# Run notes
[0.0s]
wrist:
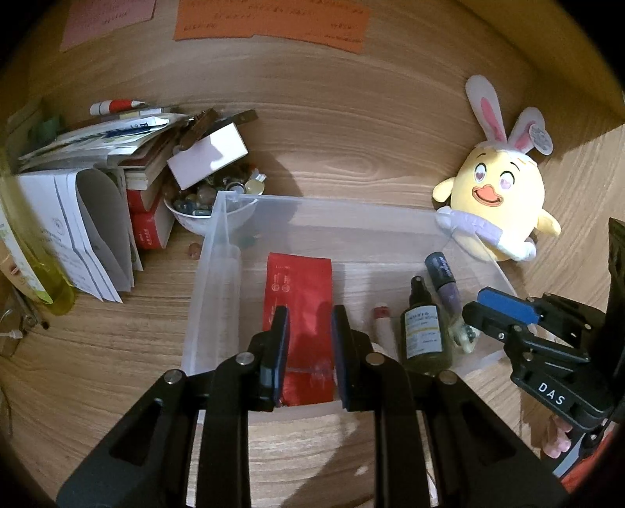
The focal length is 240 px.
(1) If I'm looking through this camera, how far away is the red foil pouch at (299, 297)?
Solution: The red foil pouch at (299, 297) sits 187mm from the camera.
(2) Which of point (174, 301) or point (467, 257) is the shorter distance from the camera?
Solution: Of point (174, 301) and point (467, 257), the lower depth value goes to point (174, 301).
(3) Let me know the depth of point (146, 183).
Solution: The distance from the camera to point (146, 183) is 160mm.
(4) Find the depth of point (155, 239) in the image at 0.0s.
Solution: Along the camera's viewing axis, point (155, 239) in the image at 0.0s is 198mm out.
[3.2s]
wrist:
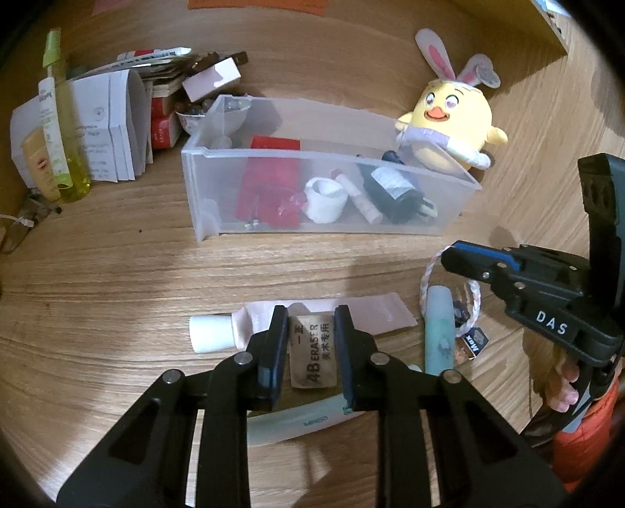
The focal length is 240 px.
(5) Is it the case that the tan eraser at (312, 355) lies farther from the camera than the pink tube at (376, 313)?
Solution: No.
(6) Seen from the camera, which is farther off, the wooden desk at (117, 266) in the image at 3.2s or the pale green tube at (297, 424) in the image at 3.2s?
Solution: Measured from the camera, the farther of the wooden desk at (117, 266) in the image at 3.2s and the pale green tube at (297, 424) in the image at 3.2s is the wooden desk.
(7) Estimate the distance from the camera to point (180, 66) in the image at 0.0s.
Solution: The distance between the lens and point (180, 66) in the image at 0.0s is 171mm.
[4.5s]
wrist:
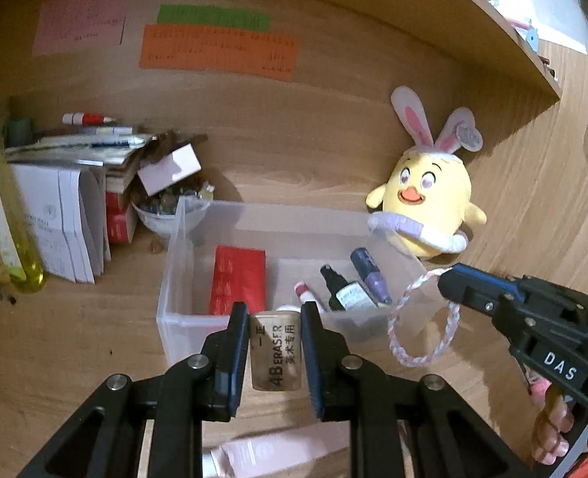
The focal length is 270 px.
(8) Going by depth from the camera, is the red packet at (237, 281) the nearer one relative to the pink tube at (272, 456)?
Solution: No.
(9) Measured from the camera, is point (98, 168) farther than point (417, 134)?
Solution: No.
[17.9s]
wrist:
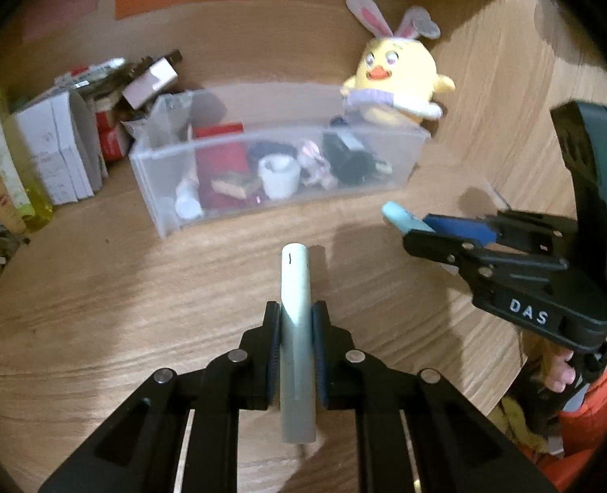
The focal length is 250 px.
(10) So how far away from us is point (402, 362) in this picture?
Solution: From where the picture was taken, point (402, 362) is about 135mm away.
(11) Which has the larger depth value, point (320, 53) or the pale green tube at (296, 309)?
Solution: Of the pair point (320, 53) and the pale green tube at (296, 309), the one farther out is point (320, 53).
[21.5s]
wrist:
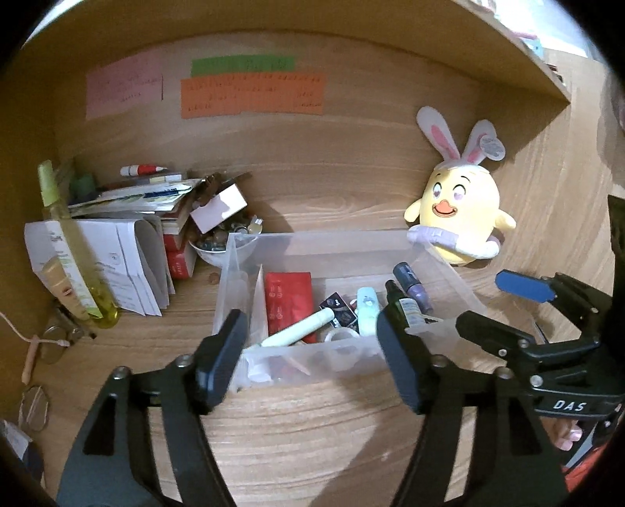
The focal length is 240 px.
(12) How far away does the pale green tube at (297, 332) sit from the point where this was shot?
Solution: By my estimate, the pale green tube at (297, 332) is 224mm from the camera.
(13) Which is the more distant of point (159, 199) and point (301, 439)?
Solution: Depth comparison of point (159, 199) and point (301, 439): the farther is point (159, 199).
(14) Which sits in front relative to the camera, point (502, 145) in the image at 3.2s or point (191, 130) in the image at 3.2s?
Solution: Of point (191, 130) in the image at 3.2s and point (502, 145) in the image at 3.2s, the one nearer the lens is point (191, 130) in the image at 3.2s.
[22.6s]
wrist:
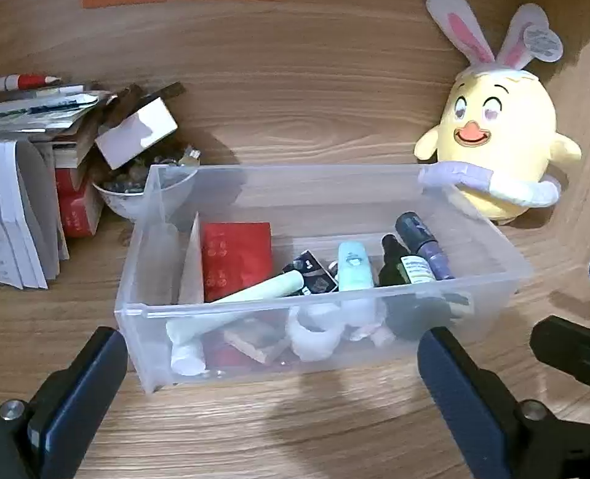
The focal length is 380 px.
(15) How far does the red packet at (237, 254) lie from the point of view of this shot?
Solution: The estimated depth of the red packet at (237, 254) from the camera is 291mm.
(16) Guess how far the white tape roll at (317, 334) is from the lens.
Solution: In camera coordinates, the white tape roll at (317, 334) has a depth of 210mm.
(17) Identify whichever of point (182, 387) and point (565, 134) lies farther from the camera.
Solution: Checking point (182, 387) against point (565, 134), the farther from the camera turns out to be point (565, 134).
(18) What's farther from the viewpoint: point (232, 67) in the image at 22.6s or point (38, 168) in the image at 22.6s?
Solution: Of point (232, 67) in the image at 22.6s and point (38, 168) in the image at 22.6s, the one sitting further away is point (232, 67) in the image at 22.6s.
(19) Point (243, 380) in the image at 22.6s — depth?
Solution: Relative to the camera, point (243, 380) in the image at 22.6s sits at a depth of 230mm.
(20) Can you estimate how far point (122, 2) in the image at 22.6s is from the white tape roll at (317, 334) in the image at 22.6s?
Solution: The white tape roll at (317, 334) in the image at 22.6s and point (122, 2) in the image at 22.6s sit about 349mm from each other.
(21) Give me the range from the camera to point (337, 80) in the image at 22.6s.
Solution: The estimated depth of point (337, 80) in the image at 22.6s from the camera is 403mm.
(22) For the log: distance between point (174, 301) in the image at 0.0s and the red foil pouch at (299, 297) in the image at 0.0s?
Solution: The vector from point (174, 301) in the image at 0.0s to the red foil pouch at (299, 297) in the image at 0.0s has a length of 115mm.
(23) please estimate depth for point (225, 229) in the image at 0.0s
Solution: In camera coordinates, point (225, 229) in the image at 0.0s has a depth of 188mm.
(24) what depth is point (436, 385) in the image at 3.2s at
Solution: The camera's distance to point (436, 385) in the image at 3.2s comes out to 66mm.
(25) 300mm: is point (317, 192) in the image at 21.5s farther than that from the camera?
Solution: Yes.
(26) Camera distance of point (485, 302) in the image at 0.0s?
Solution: Point (485, 302) in the image at 0.0s appears at a camera distance of 154mm.
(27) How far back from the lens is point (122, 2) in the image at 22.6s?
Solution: The distance between the lens and point (122, 2) in the image at 22.6s is 291mm.
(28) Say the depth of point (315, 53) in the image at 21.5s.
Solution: By my estimate, point (315, 53) in the image at 21.5s is 260mm from the camera.
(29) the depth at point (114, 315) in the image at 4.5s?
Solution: The camera depth at point (114, 315) in the image at 4.5s is 220mm.
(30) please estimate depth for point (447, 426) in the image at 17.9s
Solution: The camera depth at point (447, 426) in the image at 17.9s is 43mm.
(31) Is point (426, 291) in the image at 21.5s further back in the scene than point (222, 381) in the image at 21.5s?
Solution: Yes.
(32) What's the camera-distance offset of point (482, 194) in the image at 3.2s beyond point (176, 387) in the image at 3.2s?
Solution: Along the optical axis, point (482, 194) in the image at 3.2s is offset behind point (176, 387) in the image at 3.2s by 307mm.
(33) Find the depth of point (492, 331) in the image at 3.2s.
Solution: From where the picture was taken, point (492, 331) in the image at 3.2s is about 166mm away.
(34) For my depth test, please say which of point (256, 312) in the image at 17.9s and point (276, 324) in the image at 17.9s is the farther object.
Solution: Comparing point (276, 324) in the image at 17.9s and point (256, 312) in the image at 17.9s, the more distant object is point (256, 312) in the image at 17.9s.
